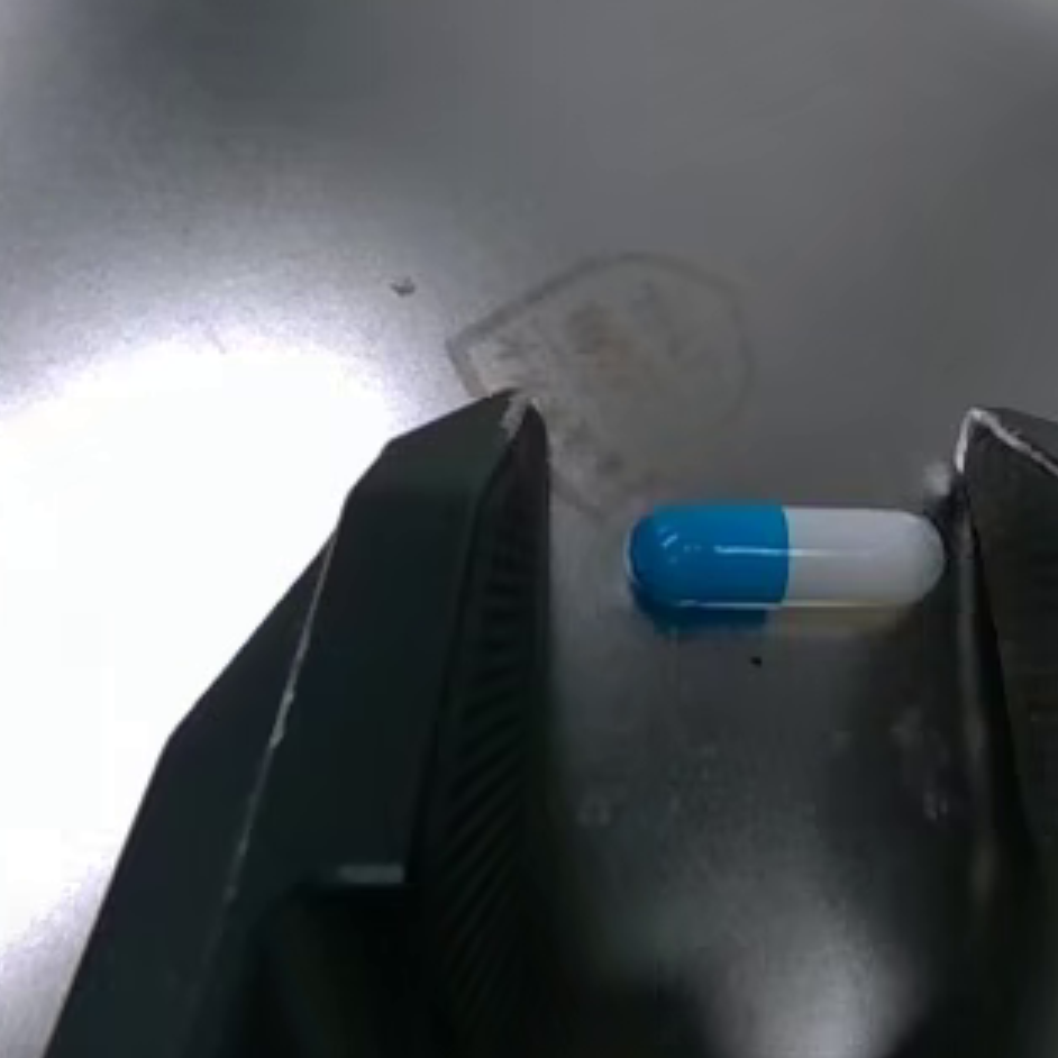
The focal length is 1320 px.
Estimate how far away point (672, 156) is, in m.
0.118
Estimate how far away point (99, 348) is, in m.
0.104
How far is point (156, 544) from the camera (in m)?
0.097
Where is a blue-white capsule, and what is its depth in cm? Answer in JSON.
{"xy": [732, 564], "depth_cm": 9.8}
